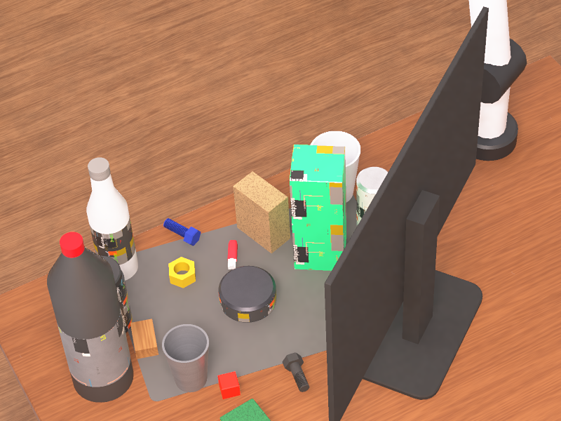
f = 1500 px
Operator: What's the as-the-crow-flies distance from the monitor at (407,252) to the can at (247,294) (cm)? Leave out the unit.
Robot: 29
Operator: Planning a pinch grasp on the can at (247,294): how wide is it (cm)? Leave out the unit.
Robot: 8
Operator: How far are the bolt at (296,370) and the cube at (228,385) from each other (cm)? Leave out the unit.
Robot: 10
Operator: Estimate depth: the bolt at (296,370). In cm, please. Leave out the unit.
Robot: 213
